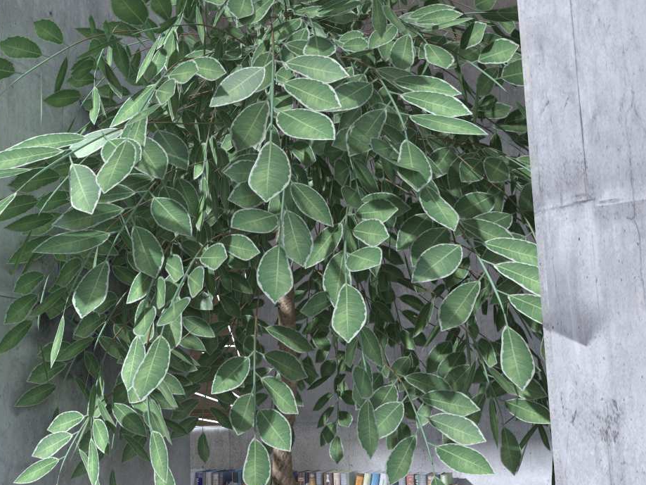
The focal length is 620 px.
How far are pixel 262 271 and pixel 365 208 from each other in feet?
0.49

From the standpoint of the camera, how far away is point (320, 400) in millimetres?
1312

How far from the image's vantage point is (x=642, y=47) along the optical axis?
603 millimetres

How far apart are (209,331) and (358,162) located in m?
0.40

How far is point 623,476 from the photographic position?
0.52 meters

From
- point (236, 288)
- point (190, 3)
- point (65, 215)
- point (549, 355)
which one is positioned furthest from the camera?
point (236, 288)

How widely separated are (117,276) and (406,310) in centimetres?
58

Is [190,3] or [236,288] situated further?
[236,288]

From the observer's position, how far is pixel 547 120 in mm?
621

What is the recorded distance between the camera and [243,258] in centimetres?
68

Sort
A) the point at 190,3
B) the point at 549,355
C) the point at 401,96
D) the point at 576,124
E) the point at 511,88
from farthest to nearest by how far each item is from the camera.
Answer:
the point at 511,88 → the point at 190,3 → the point at 401,96 → the point at 576,124 → the point at 549,355

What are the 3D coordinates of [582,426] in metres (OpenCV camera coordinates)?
(0.24, 0.17, 0.54)

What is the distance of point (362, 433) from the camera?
2.00ft

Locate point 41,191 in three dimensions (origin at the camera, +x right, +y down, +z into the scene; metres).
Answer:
(-0.45, -0.08, 1.00)

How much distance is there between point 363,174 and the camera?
815 millimetres

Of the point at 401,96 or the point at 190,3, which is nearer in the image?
the point at 401,96

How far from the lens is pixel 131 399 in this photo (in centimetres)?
72

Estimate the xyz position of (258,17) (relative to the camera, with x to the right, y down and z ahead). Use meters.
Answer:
(-0.07, -0.25, 0.73)

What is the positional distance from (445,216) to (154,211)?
337 mm

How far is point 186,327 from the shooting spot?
3.35ft

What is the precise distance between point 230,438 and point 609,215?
4.21 metres

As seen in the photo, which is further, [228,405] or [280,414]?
[228,405]

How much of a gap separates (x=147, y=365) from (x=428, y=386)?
33cm
